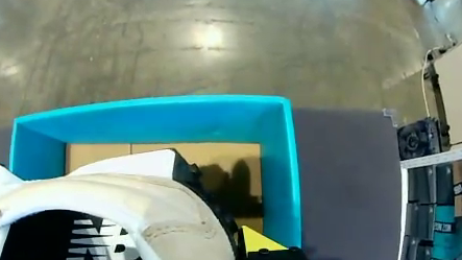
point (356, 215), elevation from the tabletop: 0 centimetres.
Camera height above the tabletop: 34 centimetres.
